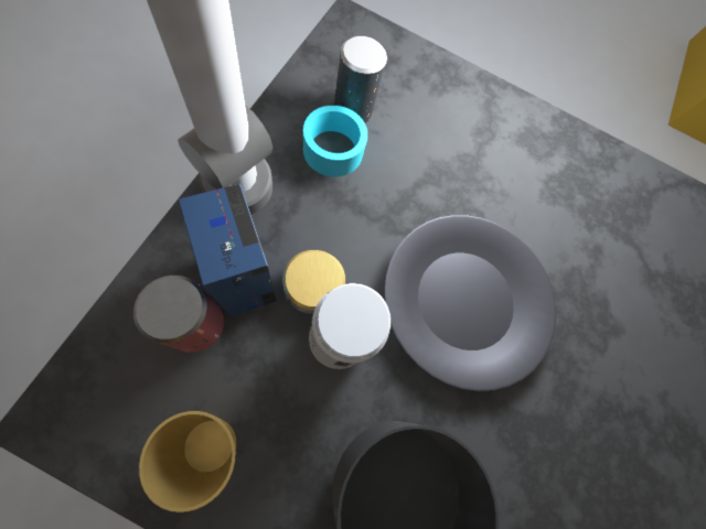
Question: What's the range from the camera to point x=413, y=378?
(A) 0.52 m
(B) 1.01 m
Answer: A

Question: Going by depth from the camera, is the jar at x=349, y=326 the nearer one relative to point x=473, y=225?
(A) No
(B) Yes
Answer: B

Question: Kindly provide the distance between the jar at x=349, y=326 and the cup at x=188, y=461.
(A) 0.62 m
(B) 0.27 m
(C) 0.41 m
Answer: B

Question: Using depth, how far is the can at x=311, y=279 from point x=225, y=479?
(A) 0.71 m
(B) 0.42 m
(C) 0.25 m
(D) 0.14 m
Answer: C

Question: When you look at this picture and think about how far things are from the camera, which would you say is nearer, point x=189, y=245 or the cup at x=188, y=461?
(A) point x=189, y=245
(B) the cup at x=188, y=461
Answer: B

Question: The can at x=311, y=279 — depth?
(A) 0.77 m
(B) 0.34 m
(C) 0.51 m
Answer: C

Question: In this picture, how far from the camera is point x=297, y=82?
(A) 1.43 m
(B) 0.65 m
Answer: B

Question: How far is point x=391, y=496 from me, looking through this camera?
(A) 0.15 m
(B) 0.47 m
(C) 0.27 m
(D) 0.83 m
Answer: B

